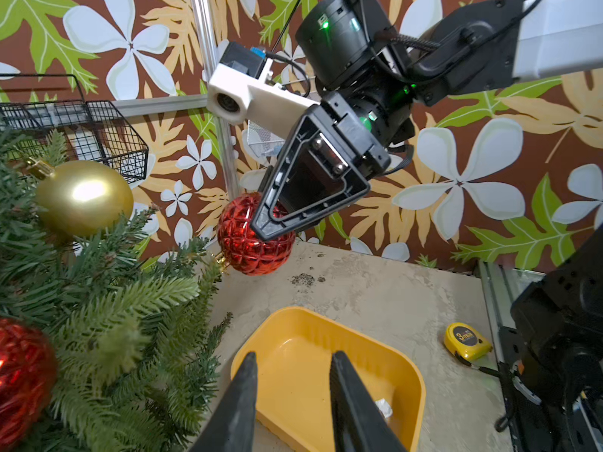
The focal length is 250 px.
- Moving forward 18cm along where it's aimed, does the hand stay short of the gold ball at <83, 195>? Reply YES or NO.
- NO
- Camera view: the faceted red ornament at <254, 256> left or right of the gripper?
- left
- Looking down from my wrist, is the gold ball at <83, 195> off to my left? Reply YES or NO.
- YES
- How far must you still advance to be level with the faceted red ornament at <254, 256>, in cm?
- 7.3cm
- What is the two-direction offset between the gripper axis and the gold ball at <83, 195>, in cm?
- left: 14.3cm, then up: 2.7cm
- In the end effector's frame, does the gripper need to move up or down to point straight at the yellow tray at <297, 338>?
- down
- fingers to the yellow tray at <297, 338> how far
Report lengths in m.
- 0.388m
